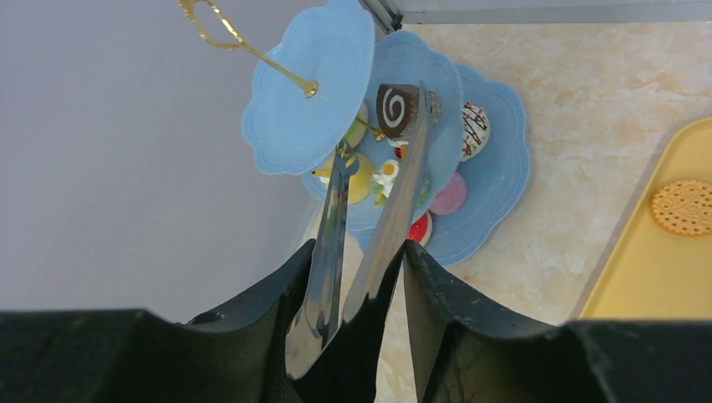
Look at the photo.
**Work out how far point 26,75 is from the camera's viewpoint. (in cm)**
31.3

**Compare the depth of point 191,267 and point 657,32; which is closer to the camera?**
point 657,32

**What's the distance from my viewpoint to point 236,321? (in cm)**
6.7

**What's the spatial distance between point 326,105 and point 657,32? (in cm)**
33.8

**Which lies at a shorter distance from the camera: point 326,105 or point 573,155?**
point 326,105

